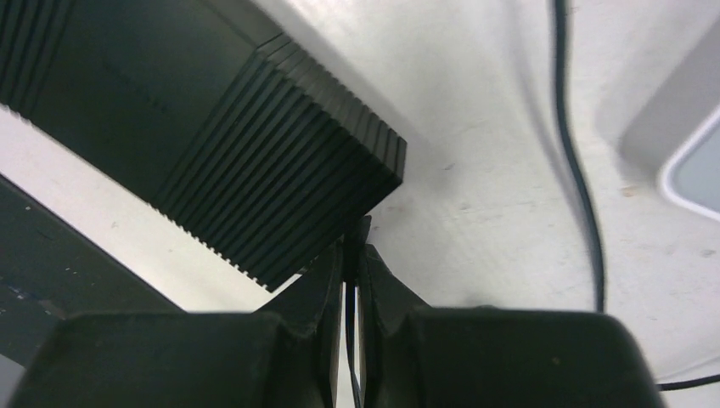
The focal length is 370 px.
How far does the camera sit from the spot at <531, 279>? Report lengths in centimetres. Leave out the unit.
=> 14.9
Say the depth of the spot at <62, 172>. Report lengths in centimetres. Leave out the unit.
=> 14.7
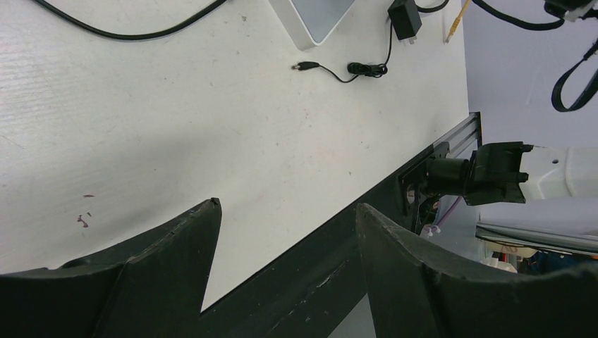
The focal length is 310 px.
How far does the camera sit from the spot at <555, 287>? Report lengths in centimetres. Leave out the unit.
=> 3.8
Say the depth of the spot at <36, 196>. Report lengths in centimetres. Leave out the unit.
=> 17.3
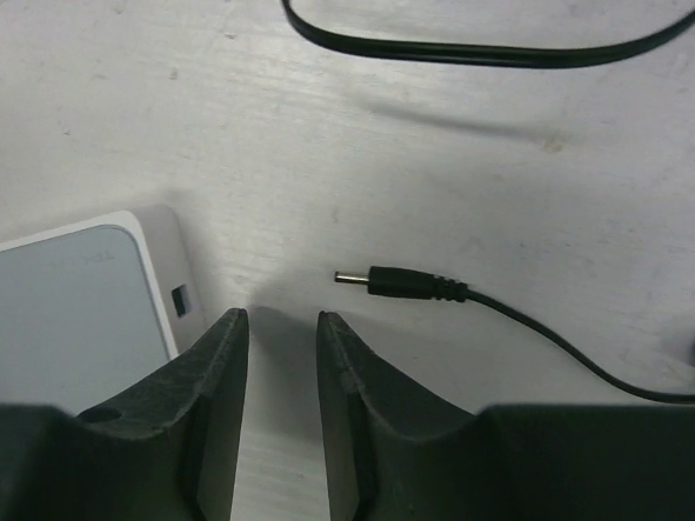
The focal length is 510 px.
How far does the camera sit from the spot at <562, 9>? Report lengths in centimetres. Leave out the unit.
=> 13.0
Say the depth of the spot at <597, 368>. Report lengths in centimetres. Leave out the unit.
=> 14.3
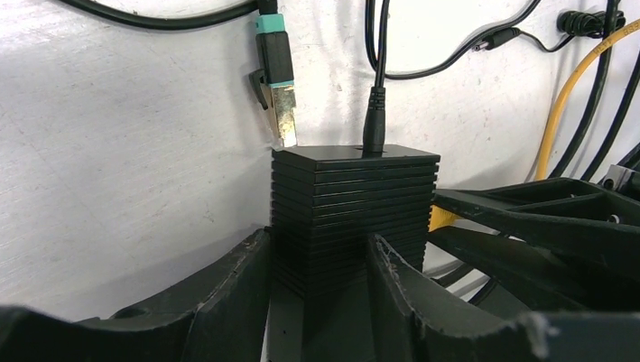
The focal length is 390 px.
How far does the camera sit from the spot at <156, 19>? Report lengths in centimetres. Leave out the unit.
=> 11.3
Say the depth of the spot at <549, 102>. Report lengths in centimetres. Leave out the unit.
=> 26.8
